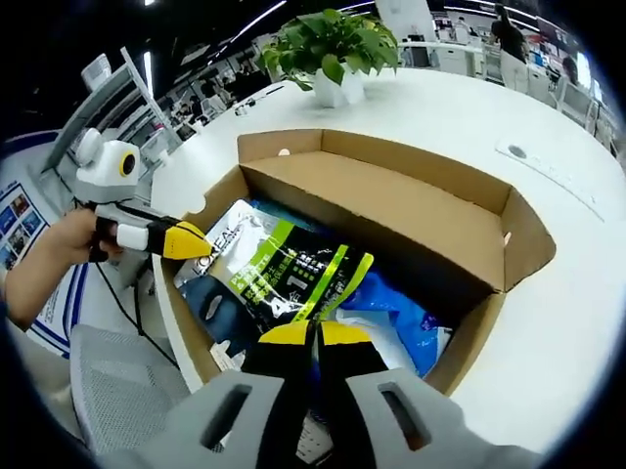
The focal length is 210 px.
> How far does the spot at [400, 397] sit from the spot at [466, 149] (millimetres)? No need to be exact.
359 millimetres
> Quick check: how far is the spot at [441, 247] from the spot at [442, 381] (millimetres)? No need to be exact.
74 millimetres
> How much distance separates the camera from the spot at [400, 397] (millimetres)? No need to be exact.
44 millimetres
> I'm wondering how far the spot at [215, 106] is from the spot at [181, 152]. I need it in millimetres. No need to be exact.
4525 millimetres
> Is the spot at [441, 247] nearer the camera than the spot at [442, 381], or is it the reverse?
The spot at [442, 381]
